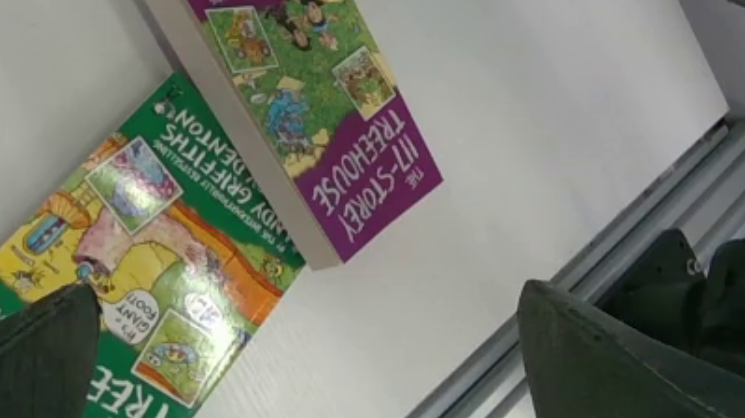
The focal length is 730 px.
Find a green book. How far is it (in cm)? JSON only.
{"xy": [165, 224], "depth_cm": 38.7}
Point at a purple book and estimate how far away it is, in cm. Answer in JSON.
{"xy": [251, 2], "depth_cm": 41.7}
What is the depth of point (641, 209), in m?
0.622
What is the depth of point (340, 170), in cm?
42.4
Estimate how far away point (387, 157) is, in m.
0.455
